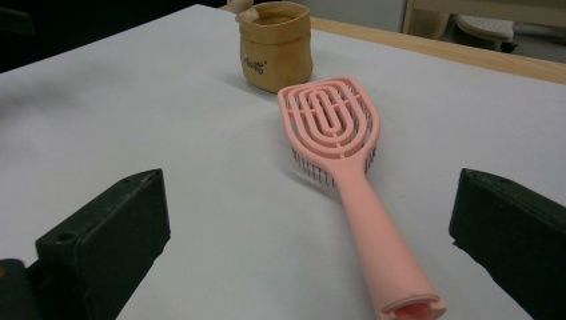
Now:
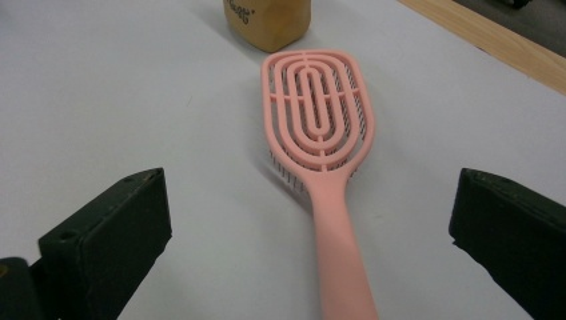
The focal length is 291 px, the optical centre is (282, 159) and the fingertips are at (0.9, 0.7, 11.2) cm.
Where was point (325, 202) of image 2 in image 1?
[349, 182]
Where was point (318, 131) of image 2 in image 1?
[331, 129]
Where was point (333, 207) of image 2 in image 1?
[356, 182]
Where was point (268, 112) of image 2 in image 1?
[288, 123]
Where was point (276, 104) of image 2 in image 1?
[294, 117]
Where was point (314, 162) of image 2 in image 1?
[332, 152]
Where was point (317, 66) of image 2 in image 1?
[323, 88]
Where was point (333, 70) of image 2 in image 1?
[337, 89]
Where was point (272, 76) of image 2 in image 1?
[288, 100]
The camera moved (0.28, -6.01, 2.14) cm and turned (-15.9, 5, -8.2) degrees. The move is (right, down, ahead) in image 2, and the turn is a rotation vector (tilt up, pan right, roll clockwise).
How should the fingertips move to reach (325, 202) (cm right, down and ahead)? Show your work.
In image 1: (349, 182)
Lens distortion: small
Without the rotation = (349, 182) rotated by (15.9, -5, 8.2) degrees = (325, 109)
Shift in y = 109 − 202 = -93 px
Pixels from centre = 109 − 159 = -50 px
Depth = (focal length × move down − pixels from centre × move ahead) ÷ shift = (291 × (-6.01) − (-50) × 2.14) ÷ (-93) = (-1748.91 − (-107)) ÷ (-93) = -1641.91 ÷ (-93) = 17.7 cm
Right of the camera = (x − centre x) × depth ÷ focal length = (325 − 282) × 17.7 ÷ 291 = 2.6 cm
Down from the camera = (y − centre y) × depth ÷ focal length = (202 − 159) × 17.7 ÷ 291 = 2.6 cm
Offset = (right, down, depth) − fingertips = (2.6, 2.6, 17.7) − (0.9, 0.7, 11.2) = (1.7, 1.9, 6.5) cm
If I closed now, would that point be between the fingertips? no
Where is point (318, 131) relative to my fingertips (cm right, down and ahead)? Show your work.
In image 1: (331, 129)
Lens distortion: small
Without the rotation = (331, 129) rotated by (15.9, -5, 8.2) degrees = (318, 50)
Shift in y = 50 − 131 = -81 px
Pixels from centre = 50 − 159 = -109 px
Depth = (focal length × move down − pixels from centre × move ahead) ÷ shift = (291 × (-6.01) − (-109) × 2.14) ÷ (-81) = (-1748.91 − (-233.26)) ÷ (-81) = -1515.65 ÷ (-81) = 18.7 cm
Right of the camera = (x − centre x) × depth ÷ focal length = (318 − 282) × 18.7 ÷ 291 = 2.3 cm
Down from the camera = (y − centre y) × depth ÷ focal length = (131 − 159) × 18.7 ÷ 291 = -1.8 cm
Offset = (right, down, depth) − fingertips = (2.3, -1.8, 18.7) − (0.9, 0.7, 11.2) = (1.4, -2.5, 7.5) cm
If I closed now, would that point be between the fingertips? no
